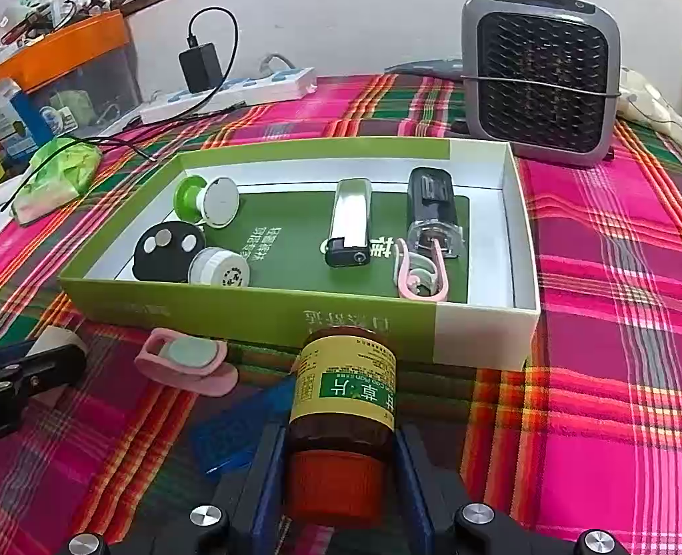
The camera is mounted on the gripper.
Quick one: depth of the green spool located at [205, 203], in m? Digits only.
0.238
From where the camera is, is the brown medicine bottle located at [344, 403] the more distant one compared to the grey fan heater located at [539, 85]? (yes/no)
no
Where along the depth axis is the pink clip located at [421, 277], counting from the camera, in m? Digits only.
0.176
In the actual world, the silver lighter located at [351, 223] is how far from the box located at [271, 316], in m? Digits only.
0.082
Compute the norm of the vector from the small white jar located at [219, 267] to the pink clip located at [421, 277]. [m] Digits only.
0.091
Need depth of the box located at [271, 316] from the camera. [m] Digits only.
0.162
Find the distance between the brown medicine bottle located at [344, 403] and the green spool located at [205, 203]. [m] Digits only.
0.176
